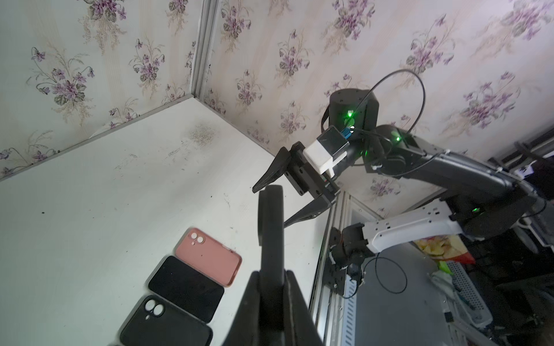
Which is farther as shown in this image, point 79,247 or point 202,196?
point 202,196

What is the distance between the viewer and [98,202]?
44.2cm

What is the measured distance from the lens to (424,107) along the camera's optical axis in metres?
0.559

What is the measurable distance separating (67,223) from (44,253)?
0.187 ft

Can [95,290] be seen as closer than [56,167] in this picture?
Yes

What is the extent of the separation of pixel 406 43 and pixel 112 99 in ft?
2.795

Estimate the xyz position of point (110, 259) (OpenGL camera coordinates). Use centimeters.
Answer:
(-32.9, -16.8, -39.3)

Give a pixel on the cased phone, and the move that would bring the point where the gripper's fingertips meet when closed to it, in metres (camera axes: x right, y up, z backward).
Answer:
(271, 228), offset (0.000, 0.026, 0.003)

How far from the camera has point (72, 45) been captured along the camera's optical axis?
422mm

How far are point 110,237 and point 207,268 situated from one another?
213mm

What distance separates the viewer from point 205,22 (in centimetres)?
68.5

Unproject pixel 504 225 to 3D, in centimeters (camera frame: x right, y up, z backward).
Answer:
(41.3, -9.1, -34.7)

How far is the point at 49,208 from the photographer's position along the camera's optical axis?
398 millimetres

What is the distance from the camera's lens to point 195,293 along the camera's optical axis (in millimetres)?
413

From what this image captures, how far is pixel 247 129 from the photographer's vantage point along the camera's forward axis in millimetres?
895

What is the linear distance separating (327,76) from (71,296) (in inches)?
31.84

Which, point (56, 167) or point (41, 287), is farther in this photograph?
point (56, 167)

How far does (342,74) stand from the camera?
0.648m
